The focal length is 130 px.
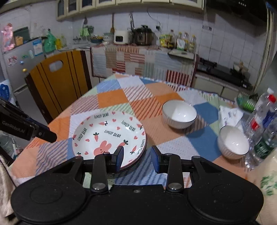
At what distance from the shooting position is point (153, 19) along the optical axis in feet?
4.345

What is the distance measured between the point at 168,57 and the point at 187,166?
4.473ft

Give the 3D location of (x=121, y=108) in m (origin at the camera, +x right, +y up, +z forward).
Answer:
(-0.057, 0.049, 0.506)

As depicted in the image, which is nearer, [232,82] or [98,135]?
[98,135]

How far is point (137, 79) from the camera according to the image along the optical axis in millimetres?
703

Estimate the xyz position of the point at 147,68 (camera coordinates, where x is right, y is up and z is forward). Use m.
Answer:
(0.135, 0.598, 1.400)

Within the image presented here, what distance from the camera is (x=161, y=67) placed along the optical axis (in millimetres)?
1327

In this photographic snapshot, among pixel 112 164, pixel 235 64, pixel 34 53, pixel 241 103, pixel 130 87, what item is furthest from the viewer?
pixel 235 64

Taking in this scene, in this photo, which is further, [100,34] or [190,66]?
[100,34]

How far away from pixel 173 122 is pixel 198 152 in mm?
124

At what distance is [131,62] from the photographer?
143.4 cm

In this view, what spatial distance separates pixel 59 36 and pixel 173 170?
2.776m

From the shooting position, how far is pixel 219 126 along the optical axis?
40.4 cm

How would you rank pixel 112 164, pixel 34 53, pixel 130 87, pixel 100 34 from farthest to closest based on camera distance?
pixel 100 34
pixel 34 53
pixel 130 87
pixel 112 164

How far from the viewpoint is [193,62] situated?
1.132 metres

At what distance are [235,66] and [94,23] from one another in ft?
7.172

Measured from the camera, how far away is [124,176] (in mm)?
302

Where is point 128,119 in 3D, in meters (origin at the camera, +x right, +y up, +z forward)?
(-0.024, 0.005, 0.390)

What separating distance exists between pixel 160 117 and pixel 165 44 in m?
1.412

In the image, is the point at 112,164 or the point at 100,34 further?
the point at 100,34

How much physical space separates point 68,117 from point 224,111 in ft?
1.994

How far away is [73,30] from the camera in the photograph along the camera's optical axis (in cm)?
182.8

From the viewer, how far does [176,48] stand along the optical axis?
1391 millimetres
